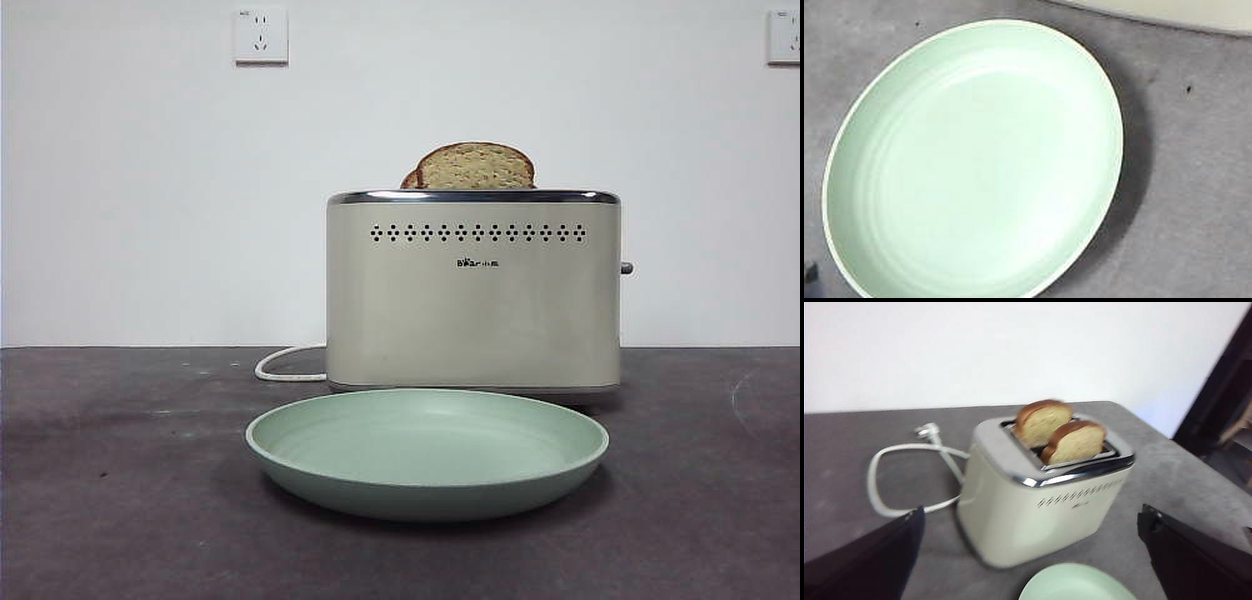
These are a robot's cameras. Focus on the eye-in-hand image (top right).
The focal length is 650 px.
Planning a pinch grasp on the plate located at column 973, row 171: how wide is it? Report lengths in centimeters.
roughly 20.0 cm
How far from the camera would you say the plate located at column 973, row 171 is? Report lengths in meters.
roughly 0.413 m
